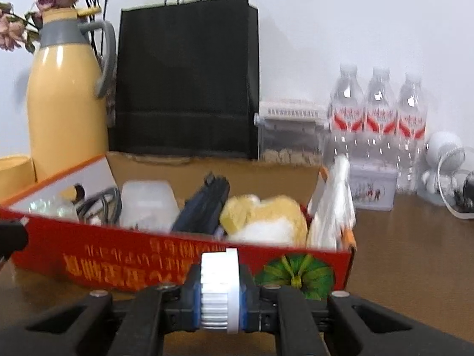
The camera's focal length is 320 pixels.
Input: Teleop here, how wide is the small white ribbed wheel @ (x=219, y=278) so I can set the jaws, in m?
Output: 0.013 m.
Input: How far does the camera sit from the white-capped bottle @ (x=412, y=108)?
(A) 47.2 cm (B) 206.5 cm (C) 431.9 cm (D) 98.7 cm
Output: (A)
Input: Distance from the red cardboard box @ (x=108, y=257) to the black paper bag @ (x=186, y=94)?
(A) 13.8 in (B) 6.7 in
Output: (A)
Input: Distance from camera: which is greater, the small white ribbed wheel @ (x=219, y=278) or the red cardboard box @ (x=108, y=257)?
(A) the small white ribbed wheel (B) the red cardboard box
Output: (B)
